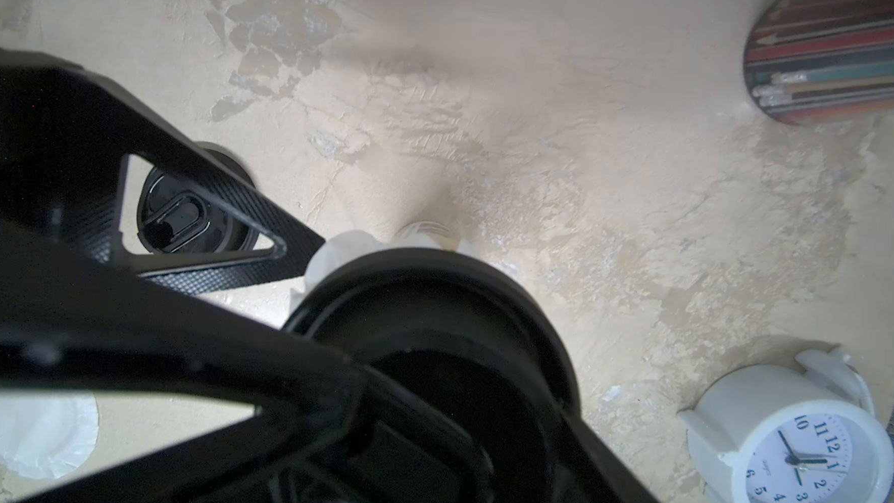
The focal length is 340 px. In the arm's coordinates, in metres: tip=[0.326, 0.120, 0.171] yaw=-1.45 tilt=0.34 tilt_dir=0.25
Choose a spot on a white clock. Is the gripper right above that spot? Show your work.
White clock: at (792, 452)
Going straight down, the gripper lands at: (429, 269)
Error right in the image ≈ 0.258 m
Error up in the image ≈ -0.112 m
Image right, in the arm's axes = (cos(yaw), sin(yaw)) = (cos(-1.45), sin(-1.45)) = (0.121, -0.993)
Image up, in the arm's axes = (-sin(yaw), cos(yaw)) = (0.993, 0.121)
Move = error right × image right + error up × image up = 0.258 × (0.121, -0.993) + (-0.112) × (0.993, 0.121) = (-0.080, -0.270) m
Goal = tip + move = (0.326, 0.120) + (-0.080, -0.270) = (0.246, -0.150) m
Distance to move = √((-0.080)² + (-0.270)²) = 0.282 m
Lined up (within 0.02 m)? 0.282 ≥ 0.02, so no
